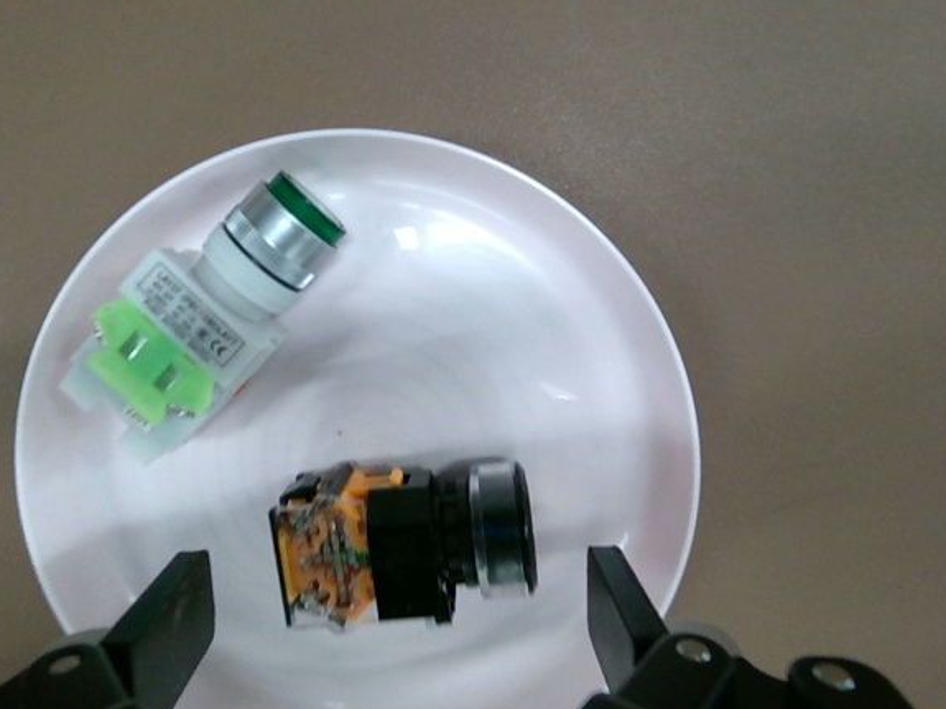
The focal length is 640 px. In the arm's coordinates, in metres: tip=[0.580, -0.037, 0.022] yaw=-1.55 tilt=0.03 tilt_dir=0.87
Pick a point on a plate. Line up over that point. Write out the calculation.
Plate: at (476, 324)
Going straight down, the gripper lands at: (399, 558)
Offset right in the picture ≈ 0.021 m
Offset up in the picture ≈ 0.059 m
Picture right, in the arm's axes = (cos(yaw), sin(yaw)) = (cos(-1.55), sin(-1.55)) = (0.021, -1.000)
Picture up, in the arm's axes = (-sin(yaw), cos(yaw)) = (1.000, 0.021)
Move = offset right × picture right + offset up × picture up = 0.021 × (0.021, -1.000) + 0.059 × (1.000, 0.021) = (0.059, -0.020) m
New position = tip + move = (0.580, -0.037) + (0.059, -0.020) = (0.639, -0.057) m
Distance to move = √(0.059² + (-0.020)²) = 0.062 m
Lined up to begin with (within 0.02 m)? 0.062 ≥ 0.02, so no
